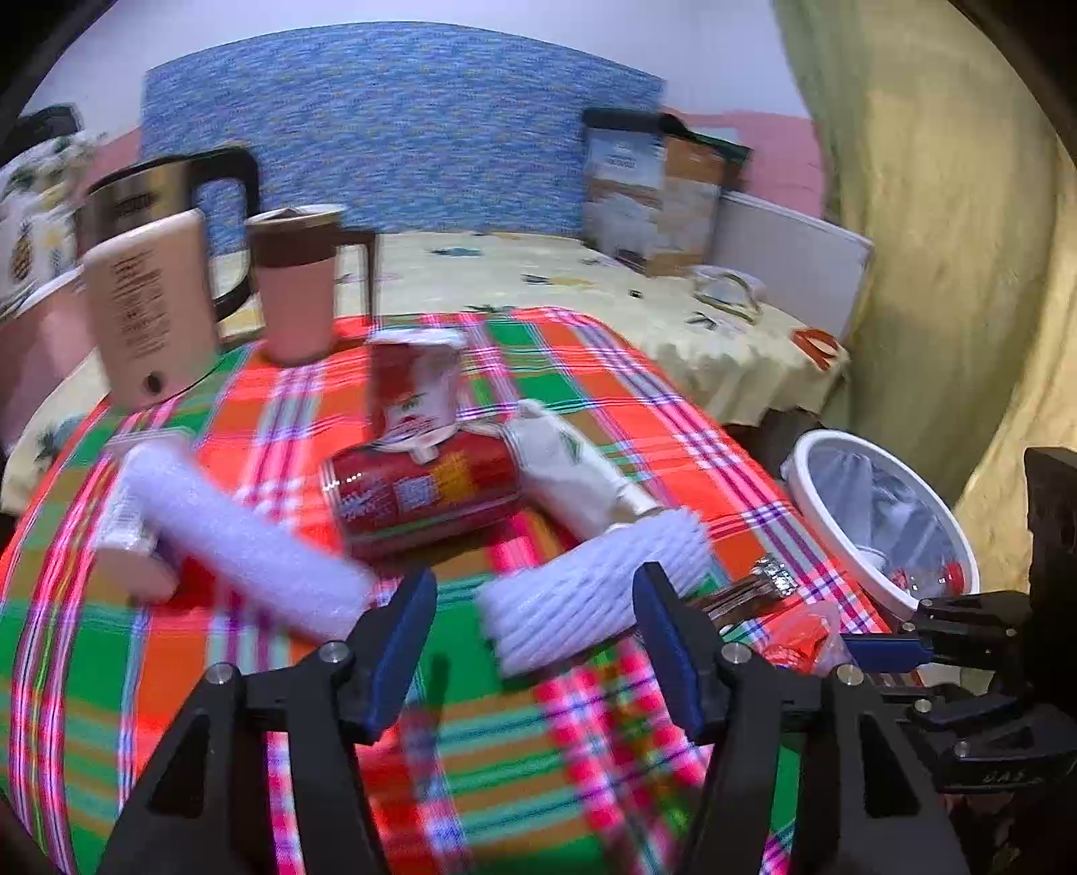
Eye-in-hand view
Side to side, the width of the red can @ (x=402, y=497) is about 44 millimeters.
The distance between the camera and the cup comes out to 254 millimeters.
